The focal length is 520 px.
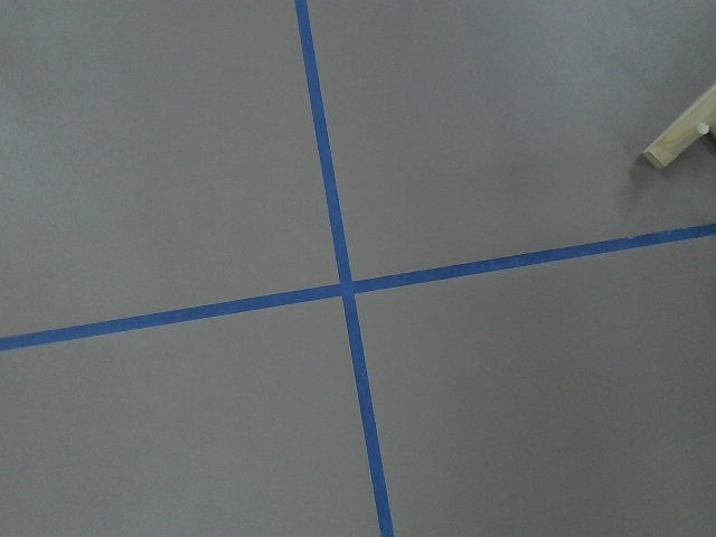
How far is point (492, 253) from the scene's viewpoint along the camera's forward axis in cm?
42.0

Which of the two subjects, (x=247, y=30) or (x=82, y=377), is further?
(x=247, y=30)

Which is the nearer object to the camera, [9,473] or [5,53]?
[9,473]

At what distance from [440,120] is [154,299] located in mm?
271

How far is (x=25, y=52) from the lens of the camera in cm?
42.7

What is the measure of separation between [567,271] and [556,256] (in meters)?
0.015

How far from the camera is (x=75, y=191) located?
16.39 inches

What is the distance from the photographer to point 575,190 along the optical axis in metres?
0.427

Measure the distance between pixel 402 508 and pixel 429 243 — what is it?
8.14 inches

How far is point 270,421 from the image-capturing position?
0.402 metres

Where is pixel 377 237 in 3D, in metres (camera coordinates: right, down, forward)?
(0.015, -0.027, 0.419)

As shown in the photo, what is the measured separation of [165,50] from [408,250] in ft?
0.853

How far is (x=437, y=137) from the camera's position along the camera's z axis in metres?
0.429

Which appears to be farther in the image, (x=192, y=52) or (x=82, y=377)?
(x=192, y=52)

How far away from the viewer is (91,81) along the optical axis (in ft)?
1.397

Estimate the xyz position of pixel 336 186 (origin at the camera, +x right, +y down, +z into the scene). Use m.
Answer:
(-0.018, -0.069, 0.422)

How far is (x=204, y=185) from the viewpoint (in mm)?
419

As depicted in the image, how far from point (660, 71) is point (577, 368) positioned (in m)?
0.262

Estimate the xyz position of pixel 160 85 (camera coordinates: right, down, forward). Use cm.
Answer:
(-16.2, -15.3, 42.7)

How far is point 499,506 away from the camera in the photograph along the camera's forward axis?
1.313ft

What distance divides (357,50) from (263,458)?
337 millimetres
